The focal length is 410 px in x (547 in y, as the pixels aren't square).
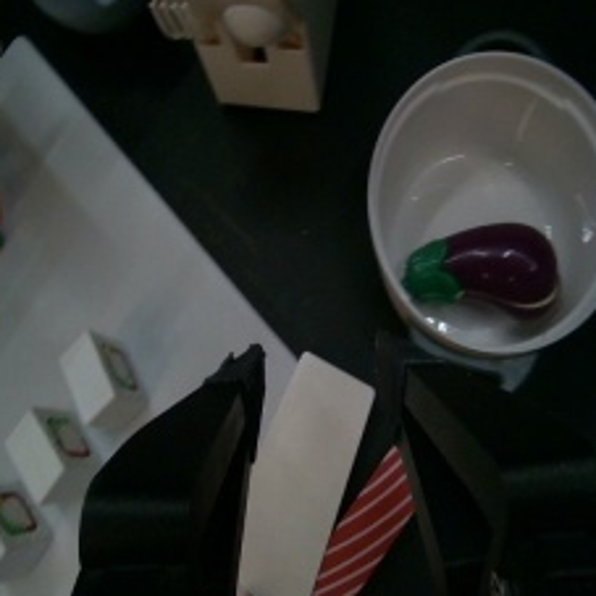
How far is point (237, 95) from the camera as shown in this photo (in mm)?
273

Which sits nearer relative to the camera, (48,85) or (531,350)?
(531,350)

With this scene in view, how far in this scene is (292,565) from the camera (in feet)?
0.70

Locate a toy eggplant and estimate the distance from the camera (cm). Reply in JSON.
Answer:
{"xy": [502, 263], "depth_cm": 20.1}

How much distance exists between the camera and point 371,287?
0.24m

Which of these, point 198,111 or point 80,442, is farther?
point 198,111

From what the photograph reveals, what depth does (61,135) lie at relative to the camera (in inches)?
12.23

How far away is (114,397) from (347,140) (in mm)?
180

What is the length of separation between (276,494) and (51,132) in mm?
264

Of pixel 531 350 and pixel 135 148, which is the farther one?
pixel 135 148

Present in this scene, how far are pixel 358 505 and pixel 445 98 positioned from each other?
16.4 cm

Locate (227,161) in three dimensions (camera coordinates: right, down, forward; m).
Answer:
(-0.048, -0.069, 0.279)

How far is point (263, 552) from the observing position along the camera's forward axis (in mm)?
217

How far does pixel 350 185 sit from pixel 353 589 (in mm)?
171

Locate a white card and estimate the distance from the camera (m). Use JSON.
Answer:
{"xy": [313, 489], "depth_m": 0.218}

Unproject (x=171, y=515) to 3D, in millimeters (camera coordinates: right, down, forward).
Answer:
(-22, 28, 70)

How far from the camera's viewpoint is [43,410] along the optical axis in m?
0.23

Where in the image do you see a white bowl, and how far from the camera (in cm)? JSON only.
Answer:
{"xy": [502, 132], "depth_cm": 22.4}

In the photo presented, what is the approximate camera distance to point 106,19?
0.29 metres

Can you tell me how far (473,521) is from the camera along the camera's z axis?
10.4 cm
